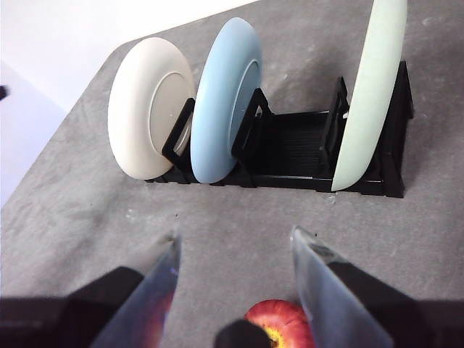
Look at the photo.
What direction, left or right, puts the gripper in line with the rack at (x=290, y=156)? right
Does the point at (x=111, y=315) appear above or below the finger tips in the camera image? below
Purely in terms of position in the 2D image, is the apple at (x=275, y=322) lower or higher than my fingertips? lower
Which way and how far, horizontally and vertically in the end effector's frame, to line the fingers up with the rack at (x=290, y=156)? 2.8 inches right; 2.5 inches down
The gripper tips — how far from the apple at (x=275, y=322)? 6.7 inches
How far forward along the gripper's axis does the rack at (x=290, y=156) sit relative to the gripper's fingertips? 11.7 inches
